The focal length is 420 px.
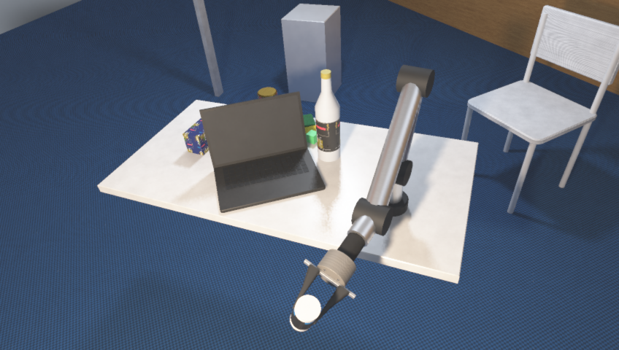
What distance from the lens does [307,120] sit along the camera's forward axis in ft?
4.958

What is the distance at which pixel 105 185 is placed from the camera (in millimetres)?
1350

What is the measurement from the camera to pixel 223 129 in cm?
132.6

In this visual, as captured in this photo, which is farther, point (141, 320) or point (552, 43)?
point (552, 43)

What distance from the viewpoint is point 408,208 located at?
1.183m

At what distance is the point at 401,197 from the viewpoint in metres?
1.162

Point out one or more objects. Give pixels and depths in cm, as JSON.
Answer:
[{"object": "laptop", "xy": [260, 152], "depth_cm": 138.2}, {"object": "bottle", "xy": [328, 121], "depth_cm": 127.3}]

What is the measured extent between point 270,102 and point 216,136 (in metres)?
0.203

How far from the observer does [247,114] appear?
4.355ft

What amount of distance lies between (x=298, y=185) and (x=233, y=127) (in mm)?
285

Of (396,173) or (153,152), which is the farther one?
(153,152)

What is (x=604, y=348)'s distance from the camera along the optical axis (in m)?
1.565

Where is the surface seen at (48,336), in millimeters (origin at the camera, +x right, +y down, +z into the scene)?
(-1092, 676, 1749)

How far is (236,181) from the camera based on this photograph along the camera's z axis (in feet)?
4.271

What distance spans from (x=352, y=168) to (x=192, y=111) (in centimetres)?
74.0

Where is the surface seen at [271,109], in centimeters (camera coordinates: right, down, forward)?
(-12.0, -20.9, 134.0)

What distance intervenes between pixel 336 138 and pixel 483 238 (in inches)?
43.40

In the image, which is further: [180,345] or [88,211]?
[88,211]
